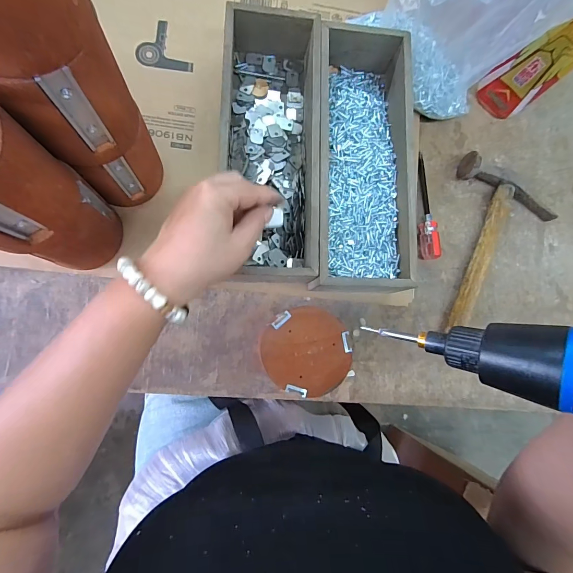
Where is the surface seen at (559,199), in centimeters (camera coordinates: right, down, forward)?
(36.4, -11.6, 45.6)

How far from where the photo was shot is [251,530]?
18.6 cm

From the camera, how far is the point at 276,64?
16.04 inches

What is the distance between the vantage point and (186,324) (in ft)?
1.237

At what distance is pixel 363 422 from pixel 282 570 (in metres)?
0.260

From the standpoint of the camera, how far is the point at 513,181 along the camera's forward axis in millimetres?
424

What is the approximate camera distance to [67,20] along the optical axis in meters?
0.170

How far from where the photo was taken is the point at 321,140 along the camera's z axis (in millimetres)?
346

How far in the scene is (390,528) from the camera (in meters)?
0.190

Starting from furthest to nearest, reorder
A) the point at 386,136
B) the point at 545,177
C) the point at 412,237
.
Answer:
the point at 545,177
the point at 386,136
the point at 412,237

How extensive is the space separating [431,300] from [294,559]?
1.067 feet

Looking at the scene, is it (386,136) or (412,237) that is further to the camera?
(386,136)

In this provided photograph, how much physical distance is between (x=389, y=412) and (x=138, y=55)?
1.086m

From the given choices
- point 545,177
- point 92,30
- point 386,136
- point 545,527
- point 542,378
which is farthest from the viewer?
point 545,177

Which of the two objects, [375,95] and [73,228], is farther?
[375,95]

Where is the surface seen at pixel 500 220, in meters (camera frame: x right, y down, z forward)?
(0.263, -0.081, 0.421)

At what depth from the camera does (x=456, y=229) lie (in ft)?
1.428

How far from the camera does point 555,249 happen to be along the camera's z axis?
0.449 metres

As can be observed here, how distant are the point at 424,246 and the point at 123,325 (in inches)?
13.44

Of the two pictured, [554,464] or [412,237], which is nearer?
[554,464]

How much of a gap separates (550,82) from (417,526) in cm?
47.6

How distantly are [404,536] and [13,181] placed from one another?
0.289m

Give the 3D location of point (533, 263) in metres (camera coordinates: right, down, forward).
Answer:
(0.320, -0.029, 0.443)
